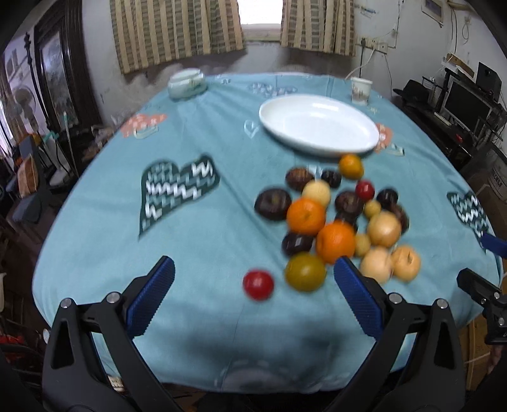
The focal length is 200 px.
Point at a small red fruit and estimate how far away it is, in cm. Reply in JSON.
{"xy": [258, 284], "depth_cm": 16.3}
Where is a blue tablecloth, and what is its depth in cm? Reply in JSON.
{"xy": [206, 222], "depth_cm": 23.8}
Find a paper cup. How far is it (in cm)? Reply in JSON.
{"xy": [361, 90], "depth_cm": 45.0}
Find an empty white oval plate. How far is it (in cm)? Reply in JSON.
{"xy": [318, 125], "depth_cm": 38.2}
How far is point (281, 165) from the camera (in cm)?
30.4
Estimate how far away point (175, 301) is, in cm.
17.0
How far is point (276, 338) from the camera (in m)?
0.141
